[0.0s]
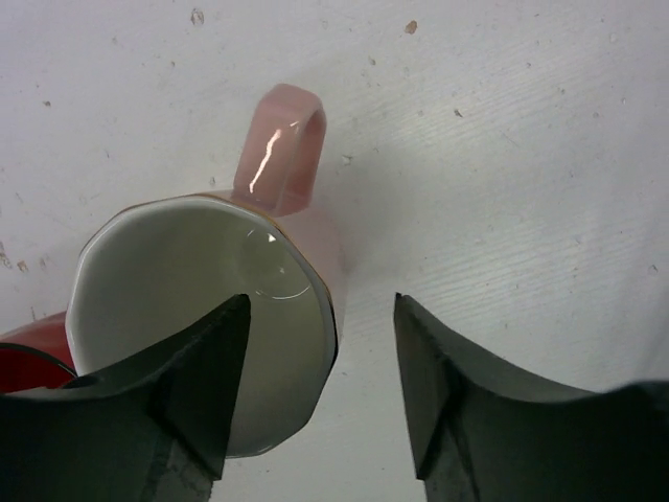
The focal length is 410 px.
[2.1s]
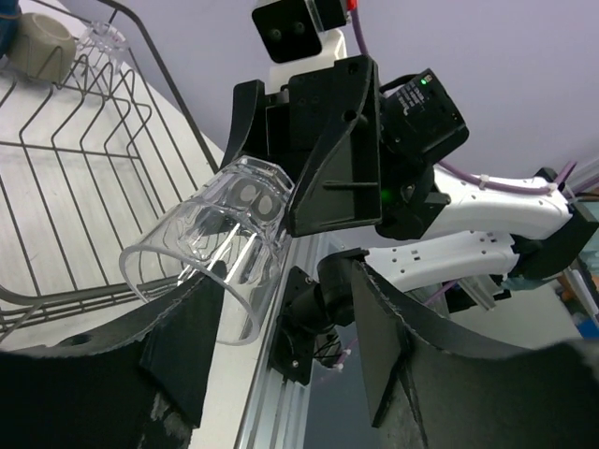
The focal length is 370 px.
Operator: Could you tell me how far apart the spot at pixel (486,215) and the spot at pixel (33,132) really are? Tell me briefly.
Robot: Straight line: 0.518 m.
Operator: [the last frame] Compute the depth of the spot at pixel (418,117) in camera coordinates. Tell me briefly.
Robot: The spot at pixel (418,117) sits about 0.283 m away.
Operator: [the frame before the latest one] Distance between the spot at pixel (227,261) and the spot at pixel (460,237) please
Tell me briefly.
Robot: My estimate is 0.122 m.
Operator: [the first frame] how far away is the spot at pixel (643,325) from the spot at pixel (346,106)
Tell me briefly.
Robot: Looks like 0.193 m.
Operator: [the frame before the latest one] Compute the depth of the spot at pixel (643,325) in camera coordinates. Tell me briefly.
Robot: Depth: 0.213 m.
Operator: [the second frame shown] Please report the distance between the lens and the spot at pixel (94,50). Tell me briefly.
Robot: The spot at pixel (94,50) sits about 0.461 m away.
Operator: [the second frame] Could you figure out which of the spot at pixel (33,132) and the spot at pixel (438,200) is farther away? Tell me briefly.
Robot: That's the spot at pixel (33,132).
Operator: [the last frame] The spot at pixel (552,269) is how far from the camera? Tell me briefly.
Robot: 0.460 m, roughly.
